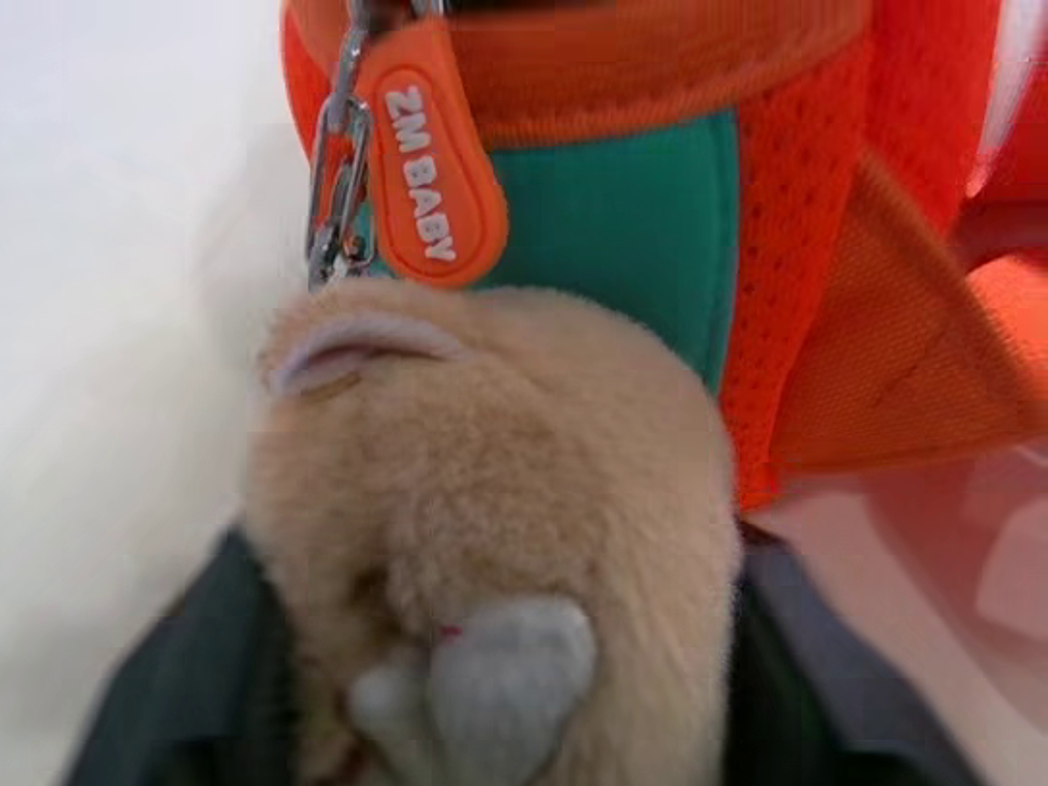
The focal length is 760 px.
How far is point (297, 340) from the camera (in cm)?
7.5
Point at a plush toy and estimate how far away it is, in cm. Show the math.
Location: (490, 580)
Endpoints: (284, 601), (731, 601)
Span in the image = 731 - 284 = 447 px
Real span ≈ 4.2 cm
Distance = focal length · real span / span in the image = 760 · 4.2 / 447 = 7.1 cm
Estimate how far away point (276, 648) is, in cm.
7.2
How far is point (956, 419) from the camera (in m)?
0.11
